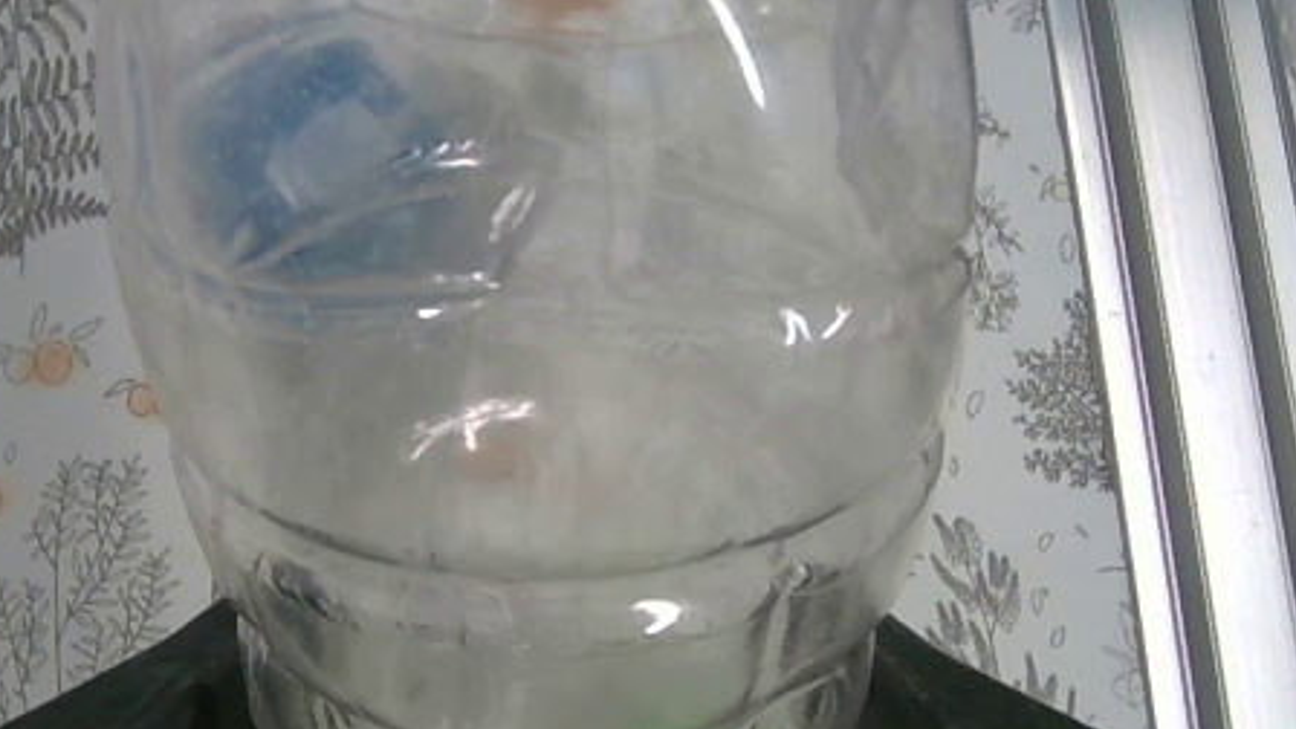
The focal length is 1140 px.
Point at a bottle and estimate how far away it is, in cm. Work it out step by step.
Location: (542, 105)
Endpoints: (172, 435), (938, 435)
Size in the image = 938 - 172 = 766 px
Real size ≈ 20.6 cm
Depth = focal length * real size / size in the image = 1140 * 20.6 / 766 = 30.7 cm
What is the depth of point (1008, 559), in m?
0.296
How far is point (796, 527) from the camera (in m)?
0.288
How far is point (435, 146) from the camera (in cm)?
29.4
